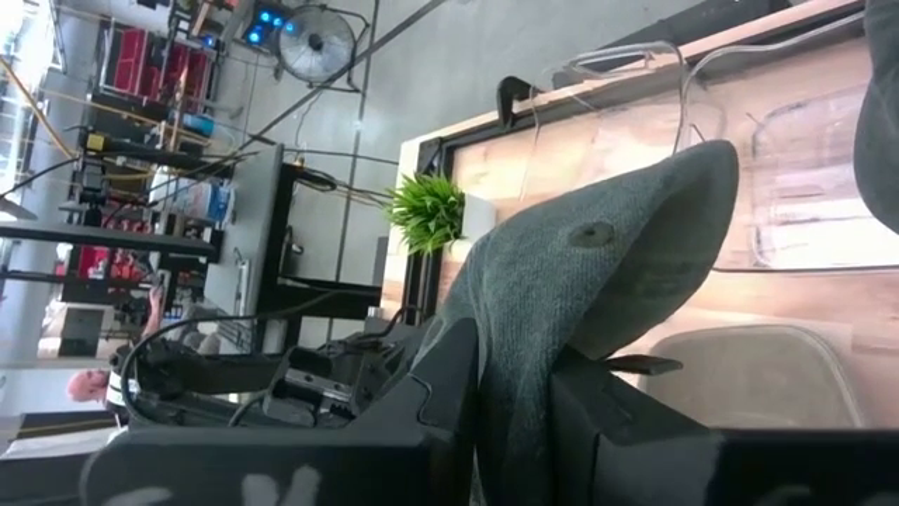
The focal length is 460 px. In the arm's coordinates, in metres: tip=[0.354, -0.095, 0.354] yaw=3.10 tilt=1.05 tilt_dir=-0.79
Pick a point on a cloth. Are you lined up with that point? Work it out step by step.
Cloth: pixel (592, 266)
Spot straight below the gripper: (862, 367)
Error right in the picture ≈ 0.031 m (measured parallel to the ground, though from here the point appears left of the landing spot)
Error up in the picture ≈ 0.010 m
Picture right, in the arm's axes = (cos(yaw), sin(yaw)) = (cos(3.10), sin(3.10)) = (-0.999, 0.042)
Picture up, in the arm's axes = (-sin(yaw), cos(yaw)) = (-0.042, -0.999)
Move = error right × picture right + error up × picture up = 0.031 × (-0.999, 0.042) + 0.010 × (-0.042, -0.999) = (-0.031, -0.009) m
Target = tip + move = (0.354, -0.095) + (-0.031, -0.009) = (0.323, -0.104) m
Distance to move = √((-0.031)² + (-0.009)²) = 0.032 m
Lined up (within 0.02 m)? 0.032 ≥ 0.02, so no
